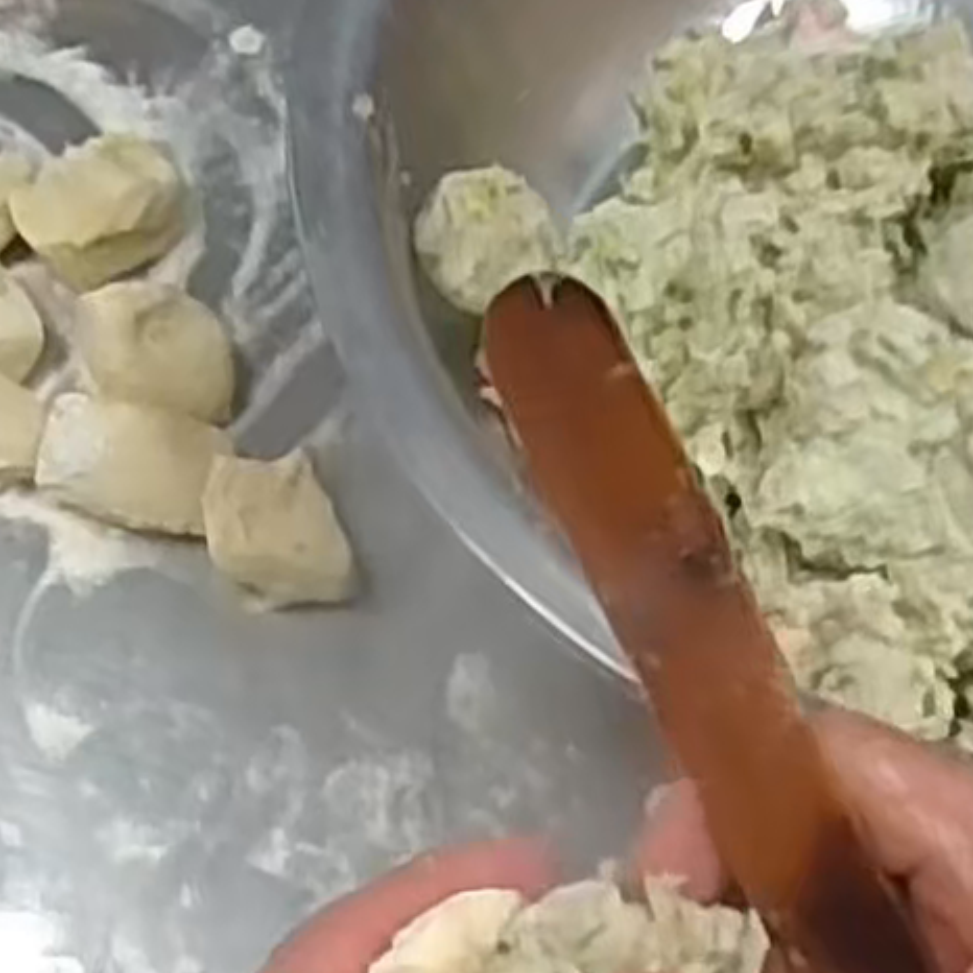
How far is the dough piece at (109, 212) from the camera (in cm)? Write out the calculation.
Opposite edges: (31, 250), (176, 165)
True size ≈ 5.4 cm
Size in pixels = √((176 − 31)² + (250 − 165)²) = 168 px
Focal length ≈ 1620 px
Distance from the camera = focal length × true size / size in pixels = 1620 × 5.4 / 168 = 52.1 cm
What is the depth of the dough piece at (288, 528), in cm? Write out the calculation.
Opposite edges: (293, 450), (292, 606)
True size ≈ 4.6 cm
Size in pixels = √((293 − 292)² + (606 − 450)²) = 156 px
Distance from the camera = focal length × true size / size in pixels = 1620 × 4.6 / 156 = 47.8 cm
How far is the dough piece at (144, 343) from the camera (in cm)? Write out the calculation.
Opposite edges: (75, 348), (232, 348)
True size ≈ 4.8 cm
Size in pixels = 232 − 75 = 157 px
Distance from the camera = focal length × true size / size in pixels = 1620 × 4.8 / 157 = 49.5 cm
